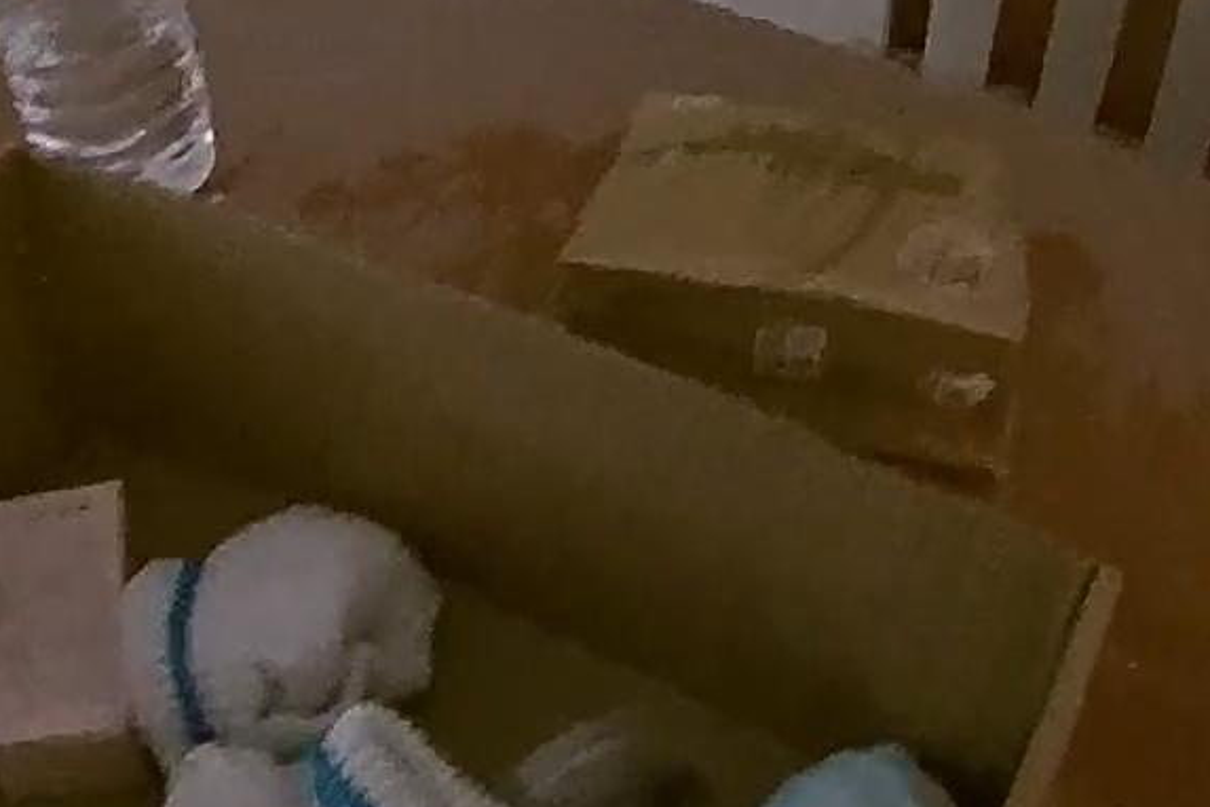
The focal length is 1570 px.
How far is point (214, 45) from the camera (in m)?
0.600
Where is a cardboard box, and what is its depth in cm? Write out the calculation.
Location: (835, 273)
Edges: (576, 225), (1027, 318)
Apparent size = sqrt((1027 - 576)^2 + (318 - 225)^2) = 460 px
Physical size ≈ 12.8 cm
Depth = focal length * physical size / apparent size = 1570 * 12.8 / 460 = 43.7 cm
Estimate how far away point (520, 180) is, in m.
0.534
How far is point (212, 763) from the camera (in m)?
0.318
